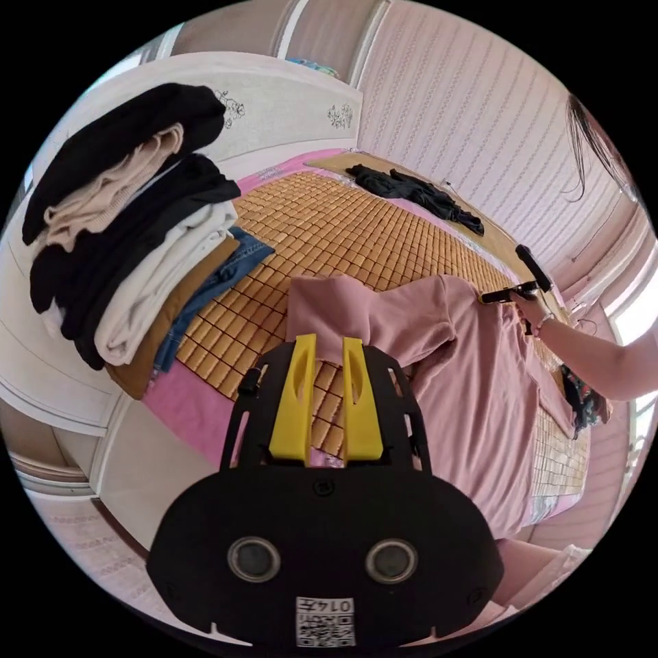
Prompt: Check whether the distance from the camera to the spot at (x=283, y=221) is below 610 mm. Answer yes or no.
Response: yes

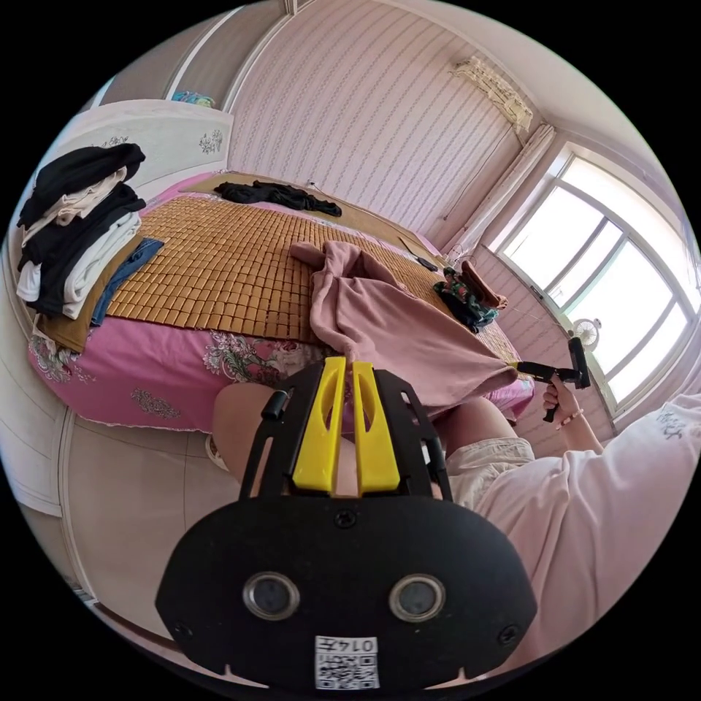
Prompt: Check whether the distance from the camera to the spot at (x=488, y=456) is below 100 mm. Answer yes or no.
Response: no

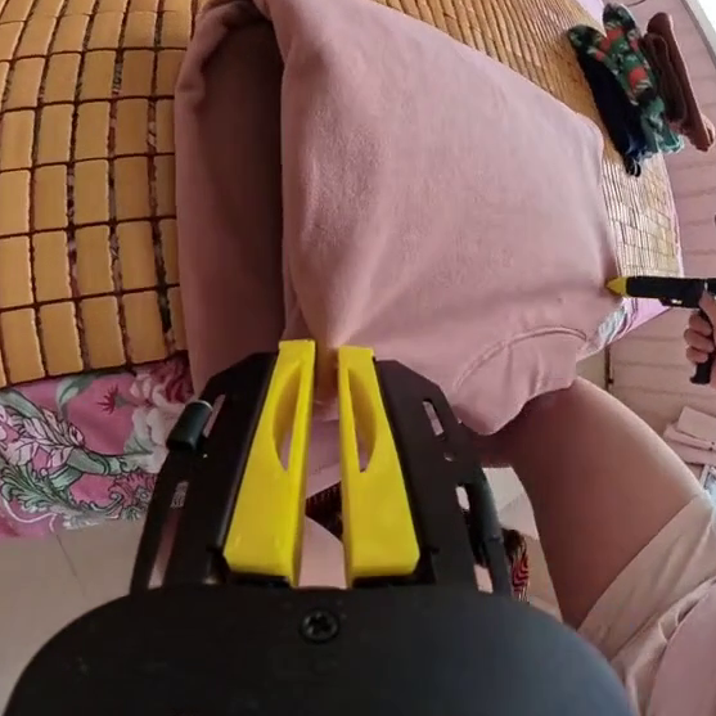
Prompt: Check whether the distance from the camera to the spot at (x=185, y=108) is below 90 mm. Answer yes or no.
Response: no

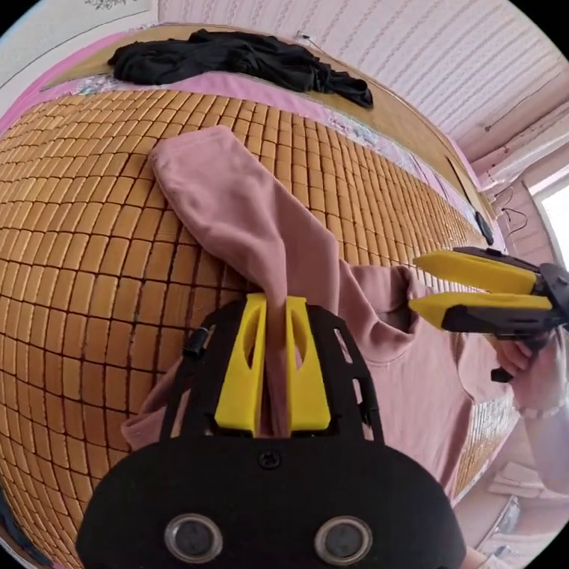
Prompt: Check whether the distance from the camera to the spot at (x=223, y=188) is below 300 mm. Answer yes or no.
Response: yes

